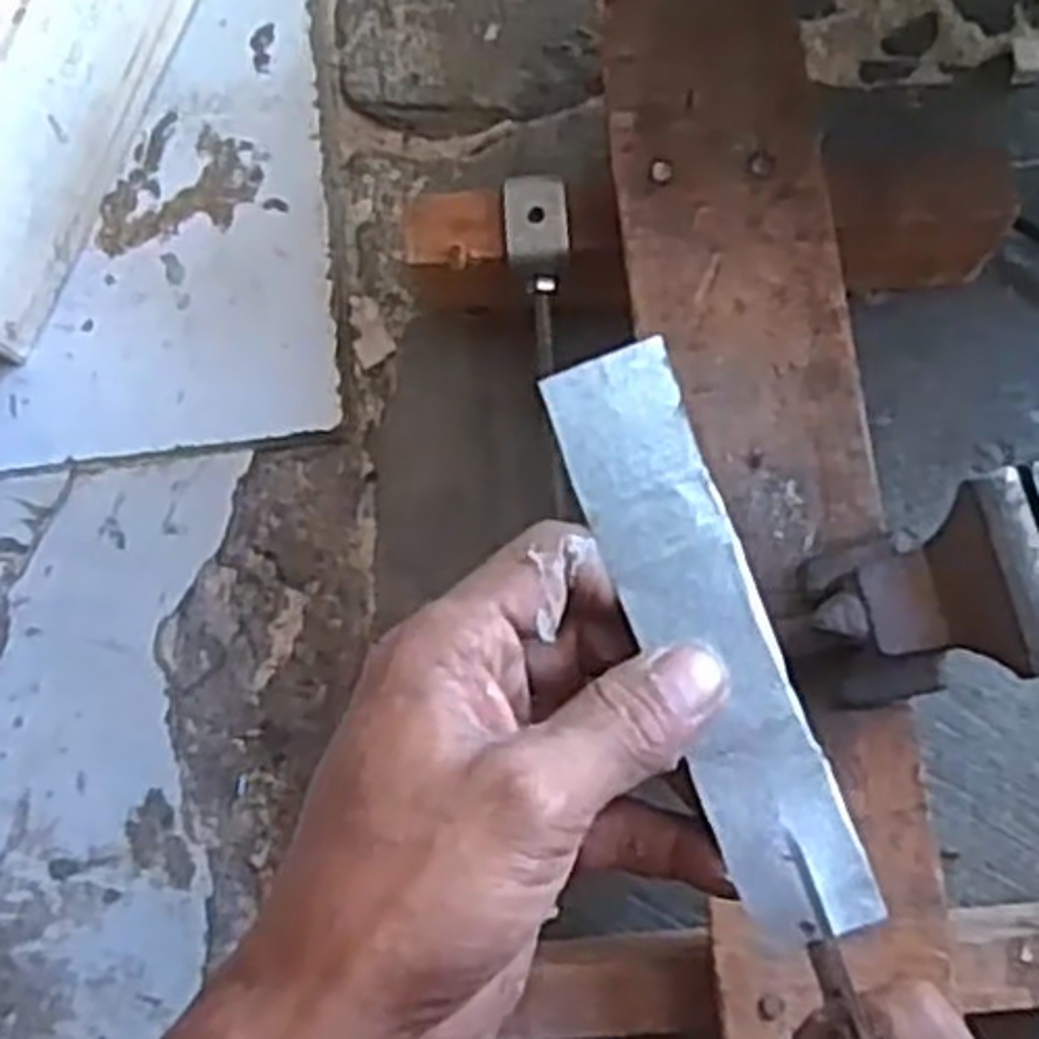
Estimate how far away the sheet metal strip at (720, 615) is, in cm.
31.3
